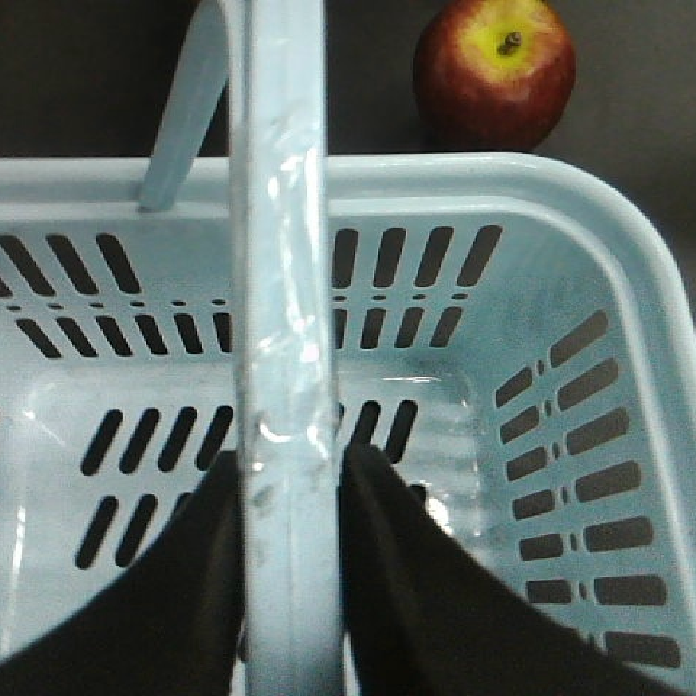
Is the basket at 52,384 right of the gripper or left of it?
Left
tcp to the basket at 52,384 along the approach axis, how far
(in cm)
About 20.8 cm
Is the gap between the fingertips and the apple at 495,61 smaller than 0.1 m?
No
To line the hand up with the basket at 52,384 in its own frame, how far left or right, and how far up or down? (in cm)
Left by 11.3 cm and down by 8.3 cm
